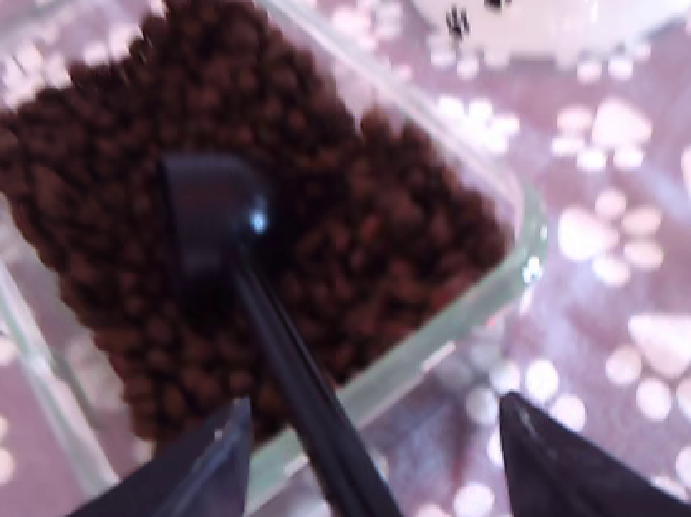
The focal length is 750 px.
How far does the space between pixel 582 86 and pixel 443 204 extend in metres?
0.112

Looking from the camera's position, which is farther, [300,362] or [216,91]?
[216,91]

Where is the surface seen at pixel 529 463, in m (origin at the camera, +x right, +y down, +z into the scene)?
(0.027, 0.030, 0.112)

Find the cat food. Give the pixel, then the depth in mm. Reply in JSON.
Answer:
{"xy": [353, 207], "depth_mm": 199}

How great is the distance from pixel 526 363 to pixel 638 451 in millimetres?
36

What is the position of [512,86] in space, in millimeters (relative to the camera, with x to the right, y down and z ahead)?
(61, -62, 273)

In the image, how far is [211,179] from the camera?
197mm

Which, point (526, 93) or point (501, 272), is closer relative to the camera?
point (501, 272)

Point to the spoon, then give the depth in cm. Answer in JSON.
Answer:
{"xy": [239, 282], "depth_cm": 18.4}

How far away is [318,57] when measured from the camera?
0.728ft

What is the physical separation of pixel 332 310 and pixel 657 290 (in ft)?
0.327

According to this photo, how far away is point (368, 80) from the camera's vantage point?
8.09 inches

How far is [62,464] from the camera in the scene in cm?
22.7

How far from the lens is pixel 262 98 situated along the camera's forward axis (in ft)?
0.762

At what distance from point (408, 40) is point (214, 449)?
224 millimetres

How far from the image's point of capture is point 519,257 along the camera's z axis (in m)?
0.163

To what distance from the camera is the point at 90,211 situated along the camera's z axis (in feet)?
0.757

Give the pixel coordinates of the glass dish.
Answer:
[511, 270]

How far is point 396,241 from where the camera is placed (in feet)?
0.618

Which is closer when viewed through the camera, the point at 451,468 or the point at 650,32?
the point at 451,468
